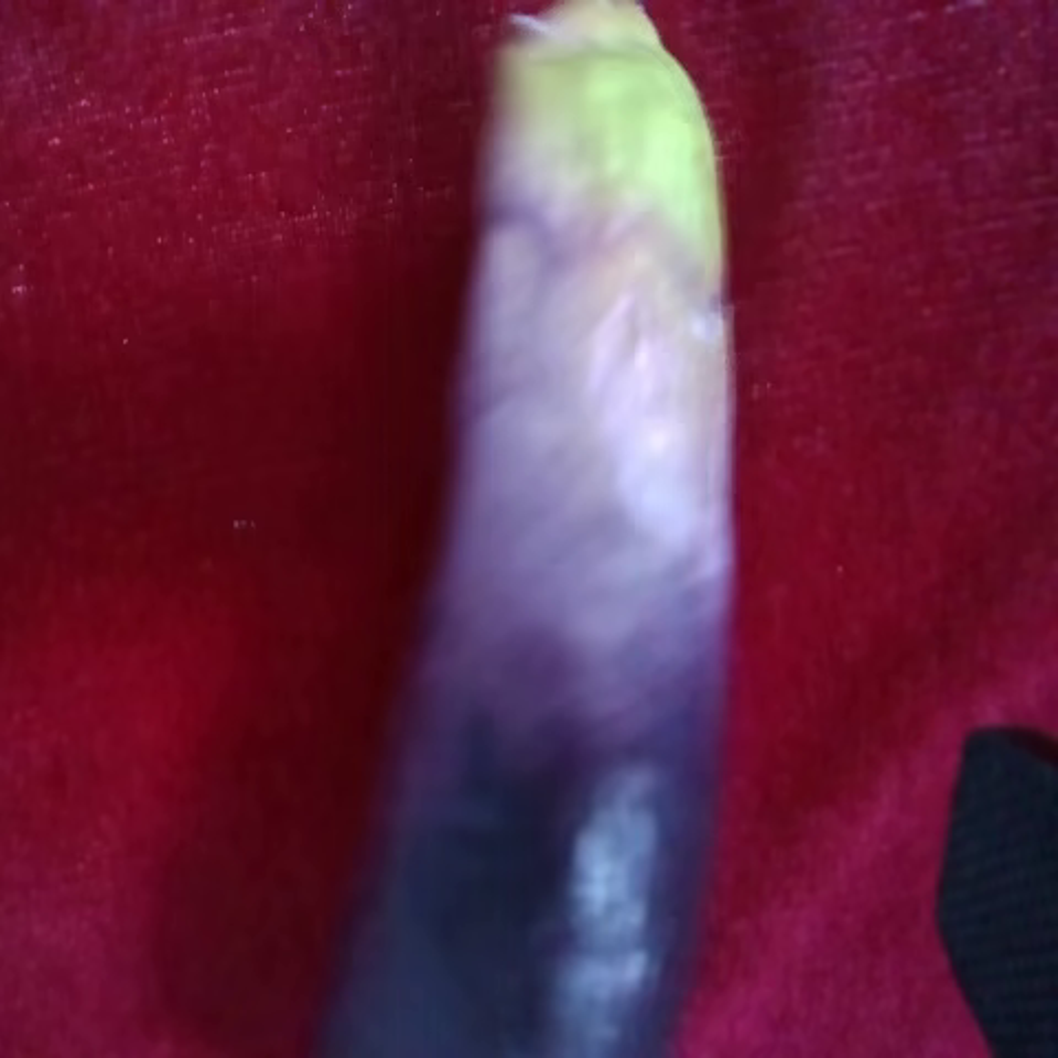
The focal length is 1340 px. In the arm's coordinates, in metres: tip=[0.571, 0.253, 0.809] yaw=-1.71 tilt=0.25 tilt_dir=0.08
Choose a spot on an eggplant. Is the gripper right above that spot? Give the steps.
Eggplant: pixel (596, 552)
Spot straight below the gripper: (409, 655)
Error right in the picture ≈ 0.024 m
Error up in the picture ≈ 0.016 m
Picture right, in the arm's axes = (cos(yaw), sin(yaw)) = (cos(-1.71), sin(-1.71)) = (-0.139, -0.990)
Picture up, in the arm's axes = (-sin(yaw), cos(yaw)) = (0.990, -0.139)
Move = error right × picture right + error up × picture up = 0.024 × (-0.139, -0.990) + 0.016 × (0.990, -0.139) = (0.013, -0.026) m
New position = tip + move = (0.571, 0.253) + (0.013, -0.026) = (0.584, 0.227) m
Distance to move = √(0.013² + (-0.026)²) = 0.029 m
Lined up (within 0.02 m)? 0.029 ≥ 0.02, so no
